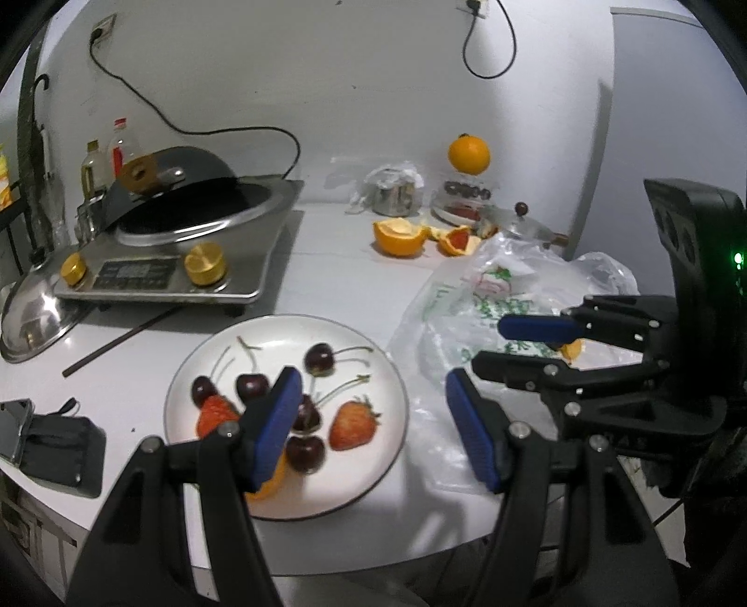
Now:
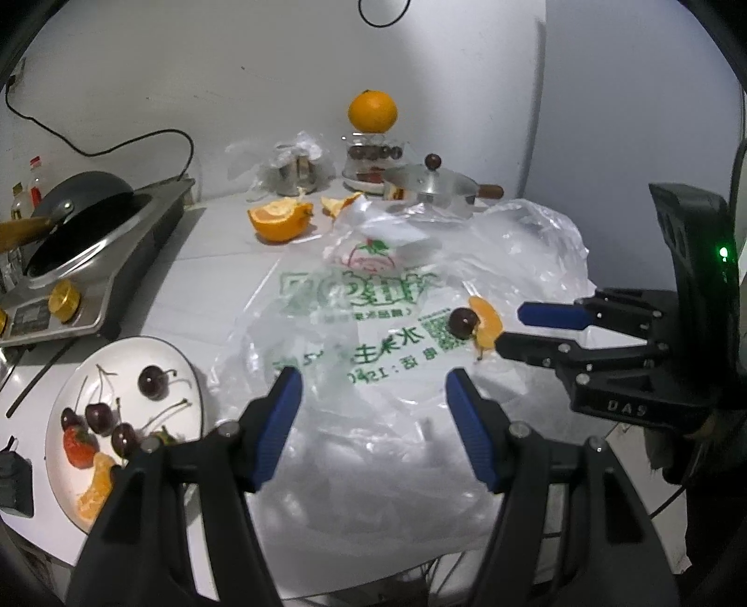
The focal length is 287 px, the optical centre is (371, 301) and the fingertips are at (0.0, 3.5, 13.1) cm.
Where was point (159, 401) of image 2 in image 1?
[326, 377]
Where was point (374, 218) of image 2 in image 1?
[506, 251]
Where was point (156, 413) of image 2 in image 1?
[331, 387]
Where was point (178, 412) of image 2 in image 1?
[352, 387]
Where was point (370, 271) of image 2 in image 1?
[490, 292]
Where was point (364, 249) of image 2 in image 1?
[492, 274]
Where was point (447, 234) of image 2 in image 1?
[547, 271]
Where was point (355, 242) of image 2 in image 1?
[488, 268]
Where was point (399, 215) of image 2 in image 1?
[522, 251]
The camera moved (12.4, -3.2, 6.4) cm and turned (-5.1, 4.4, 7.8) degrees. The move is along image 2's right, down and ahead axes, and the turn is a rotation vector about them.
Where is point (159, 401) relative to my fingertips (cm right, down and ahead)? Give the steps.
In image 1: (326, 377)
Lens distortion: too large to triangulate
Depth ≈ 17.7 cm
Right of the camera ≈ -17.4 cm
Down from the camera ≈ 8.2 cm
From the fingertips = (right, down, depth) - fingertips = (-17.4, 8.2, 17.7) - (0.0, 3.5, 13.1) = (-17.4, 4.7, 4.6) cm
Between the fingers? no
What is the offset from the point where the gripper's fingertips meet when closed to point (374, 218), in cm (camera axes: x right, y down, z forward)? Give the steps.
In image 1: (506, 251)
Lens distortion: too large to triangulate
Depth ≈ 26.0 cm
Right of the camera ≈ 0.2 cm
Down from the camera ≈ -7.8 cm
From the fingertips = (right, down, depth) - fingertips = (0.2, -7.8, 26.0) - (0.0, 3.5, 13.1) = (0.2, -11.3, 12.9) cm
Between the fingers? no
